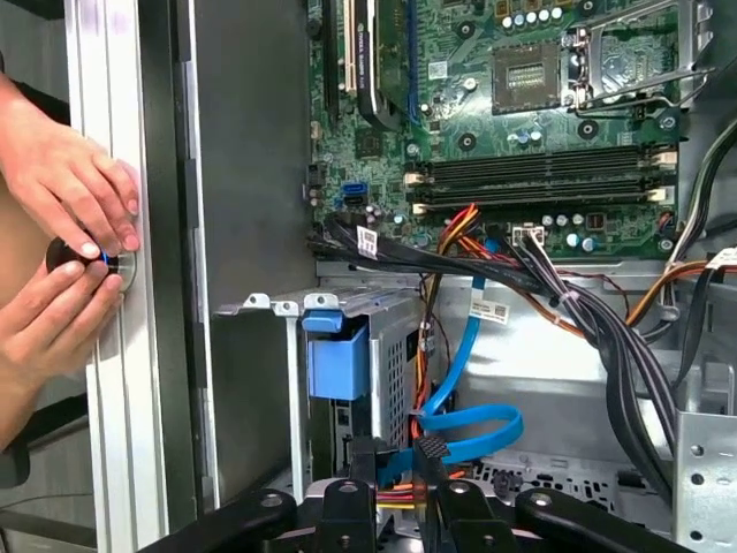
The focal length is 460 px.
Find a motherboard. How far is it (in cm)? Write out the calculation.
Position in the image: (527, 110)
Edges: (311, 130), (679, 130)
Span in the image = 679 − 311 = 368 px
Real span ≈ 24.3 cm
Depth = focal length × real span / span in the image = 460 × 24.3 / 368 = 30.4 cm
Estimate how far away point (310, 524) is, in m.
0.107
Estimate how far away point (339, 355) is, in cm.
20.4
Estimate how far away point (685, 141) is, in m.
0.274
